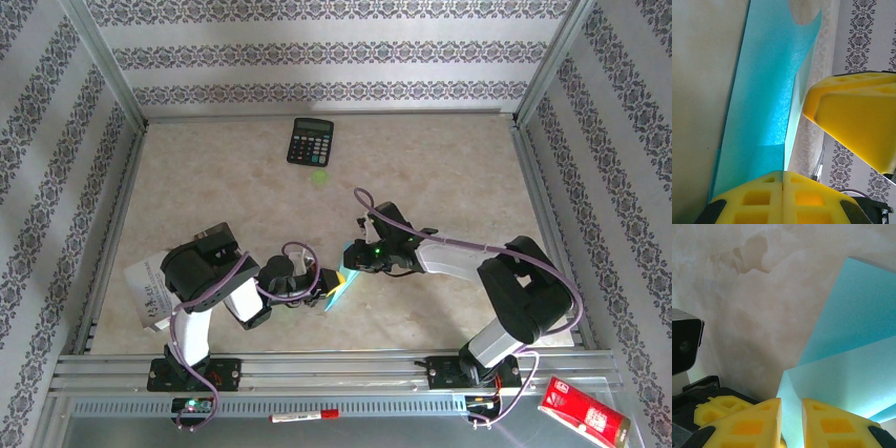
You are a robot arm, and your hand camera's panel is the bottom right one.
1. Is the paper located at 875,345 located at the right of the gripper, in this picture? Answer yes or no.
Yes
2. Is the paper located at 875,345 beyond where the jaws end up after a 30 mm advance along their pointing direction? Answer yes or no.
No
